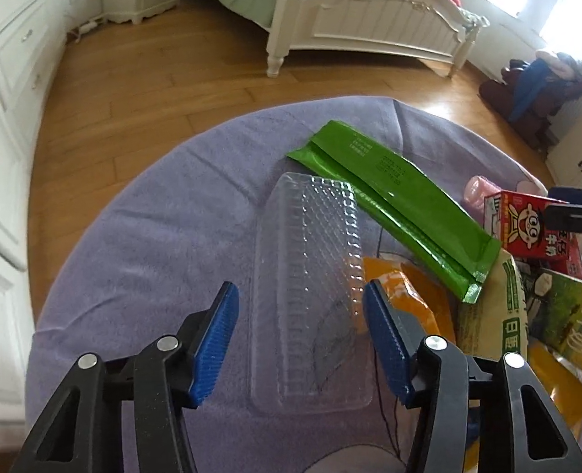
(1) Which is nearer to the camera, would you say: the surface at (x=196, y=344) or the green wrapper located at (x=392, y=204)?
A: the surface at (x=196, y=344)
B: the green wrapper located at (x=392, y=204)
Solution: A
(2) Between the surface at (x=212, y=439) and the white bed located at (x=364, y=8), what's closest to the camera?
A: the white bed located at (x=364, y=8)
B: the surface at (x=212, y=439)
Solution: B
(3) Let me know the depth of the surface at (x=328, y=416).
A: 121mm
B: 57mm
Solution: A
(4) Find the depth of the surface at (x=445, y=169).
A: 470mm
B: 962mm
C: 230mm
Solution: C
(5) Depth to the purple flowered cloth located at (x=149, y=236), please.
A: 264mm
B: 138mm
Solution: B
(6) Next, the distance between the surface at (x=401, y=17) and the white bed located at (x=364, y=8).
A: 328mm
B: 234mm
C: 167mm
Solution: A
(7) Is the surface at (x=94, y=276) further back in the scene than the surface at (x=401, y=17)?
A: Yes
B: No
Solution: B
